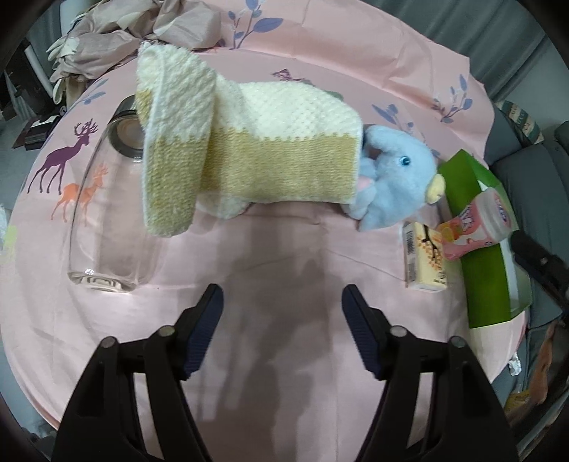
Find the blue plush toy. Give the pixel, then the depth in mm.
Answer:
[398,177], 156 mm

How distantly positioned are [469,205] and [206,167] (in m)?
0.29

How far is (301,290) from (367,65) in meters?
0.54

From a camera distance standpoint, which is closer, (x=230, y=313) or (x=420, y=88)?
(x=230, y=313)

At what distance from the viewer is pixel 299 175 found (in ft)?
0.59

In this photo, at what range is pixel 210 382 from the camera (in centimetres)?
12.8

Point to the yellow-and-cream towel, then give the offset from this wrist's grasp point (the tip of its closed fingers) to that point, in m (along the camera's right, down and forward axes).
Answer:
(248, 149), offset (-0.025, -0.093, 0.015)

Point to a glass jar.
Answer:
(106,213)

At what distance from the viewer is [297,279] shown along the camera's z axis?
18.0 cm

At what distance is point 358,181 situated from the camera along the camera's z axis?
158 millimetres

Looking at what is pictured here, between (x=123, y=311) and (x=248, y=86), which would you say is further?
(x=248, y=86)

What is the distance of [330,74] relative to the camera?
359 millimetres

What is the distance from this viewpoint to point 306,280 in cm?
18.1

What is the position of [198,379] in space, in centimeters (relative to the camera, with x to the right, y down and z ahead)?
(-6.4, 11.0, 12.7)

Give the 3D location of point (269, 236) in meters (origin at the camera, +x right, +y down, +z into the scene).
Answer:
(-0.014, 0.003, 0.188)

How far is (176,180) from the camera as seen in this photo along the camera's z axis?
98 mm

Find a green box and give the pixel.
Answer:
[487, 286]

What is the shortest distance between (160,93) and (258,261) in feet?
0.46

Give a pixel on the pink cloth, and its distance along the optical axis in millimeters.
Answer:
(284, 248), 188 millimeters

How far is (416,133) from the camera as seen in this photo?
1.146 ft
